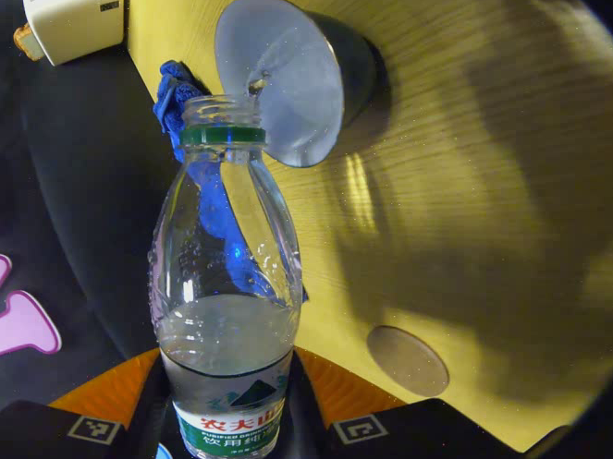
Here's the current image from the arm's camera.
Question: Along the viewing direction, how far away is the point at (x=21, y=284)? Answer in m. Just the number.
Answer: 0.243

Question: From where the camera sits, does the point at (x=197, y=268) lie nearer than the point at (x=14, y=249)? Reply YES or NO.
Answer: YES.

Question: Estimate the distance that separates the point at (x=14, y=249) and the point at (x=8, y=219). Answer in m. Just the number.
Answer: 0.049

Question: Which one is closer to the lens, the point at (x=418, y=209) or the point at (x=255, y=397), in this image?
Answer: point at (x=255, y=397)

Question: The point at (x=21, y=284) to the point at (x=197, y=268), how far? Answer in m. Just the number.
Answer: 0.366

